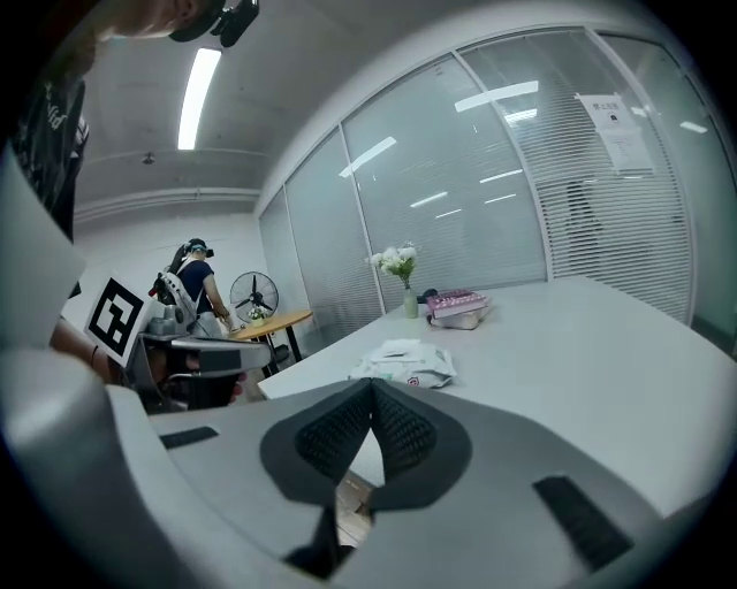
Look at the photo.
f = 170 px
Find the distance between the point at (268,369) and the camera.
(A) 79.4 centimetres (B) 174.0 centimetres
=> (B)
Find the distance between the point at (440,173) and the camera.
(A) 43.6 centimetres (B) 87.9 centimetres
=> (B)
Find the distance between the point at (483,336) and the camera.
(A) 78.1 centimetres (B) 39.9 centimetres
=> (B)
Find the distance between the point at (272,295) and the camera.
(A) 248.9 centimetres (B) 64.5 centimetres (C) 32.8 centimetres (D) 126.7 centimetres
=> (A)
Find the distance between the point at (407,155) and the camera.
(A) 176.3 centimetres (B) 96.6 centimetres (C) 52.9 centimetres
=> (B)
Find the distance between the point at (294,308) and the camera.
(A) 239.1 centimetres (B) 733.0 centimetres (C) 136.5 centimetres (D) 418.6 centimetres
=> (A)
